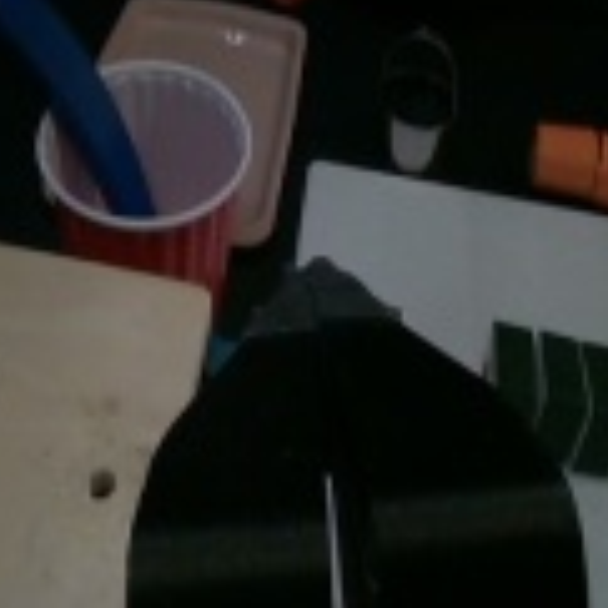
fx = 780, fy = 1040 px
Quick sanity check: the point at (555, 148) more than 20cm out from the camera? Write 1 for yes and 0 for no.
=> 1
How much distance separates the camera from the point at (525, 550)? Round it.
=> 7cm
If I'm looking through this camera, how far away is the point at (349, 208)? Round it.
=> 52cm
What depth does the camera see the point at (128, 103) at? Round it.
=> 41cm
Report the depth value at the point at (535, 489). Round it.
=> 8cm
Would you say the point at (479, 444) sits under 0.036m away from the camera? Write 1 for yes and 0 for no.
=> 0
